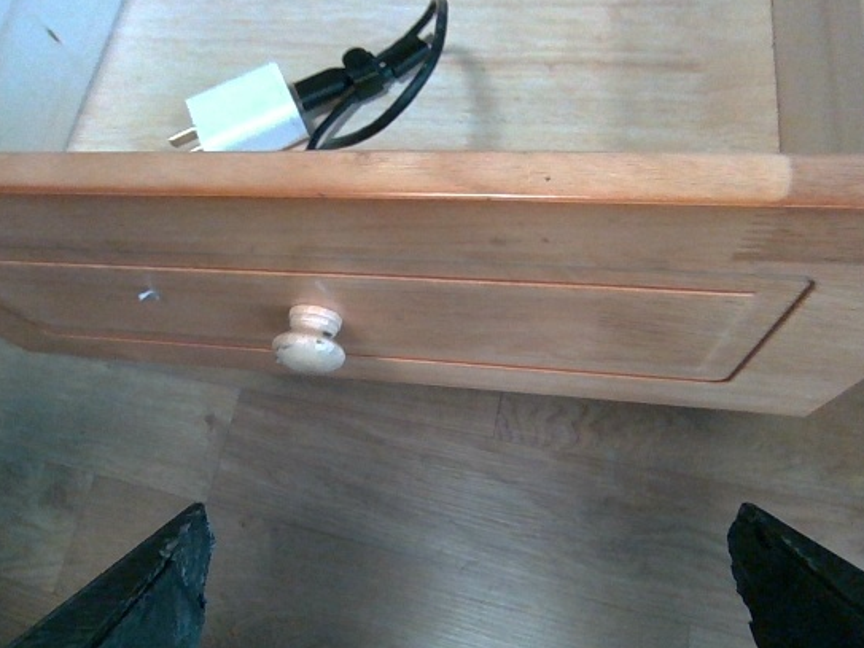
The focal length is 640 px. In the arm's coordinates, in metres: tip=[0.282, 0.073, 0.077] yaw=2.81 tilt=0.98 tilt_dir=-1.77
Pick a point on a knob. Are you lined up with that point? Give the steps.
Knob: pixel (311, 339)
Going straight down, the gripper lands at: (518, 640)
Gap right in the image ≈ -0.054 m
Gap up in the image ≈ 0.076 m
Image right, in the arm's axes = (cos(yaw), sin(yaw)) = (cos(2.81), sin(2.81)) = (-0.946, 0.326)
Image up, in the arm's axes = (-sin(yaw), cos(yaw)) = (-0.326, -0.946)
Move = gap right × image right + gap up × image up = -0.054 × (-0.946, 0.326) + 0.076 × (-0.326, -0.946) = (0.026, -0.089) m
Target = tip + move = (0.282, 0.073) + (0.026, -0.089) = (0.308, -0.016) m
Distance to move = √(0.026² + (-0.089)²) = 0.093 m
Lined up (within 0.02 m)? 0.093 ≥ 0.02, so no
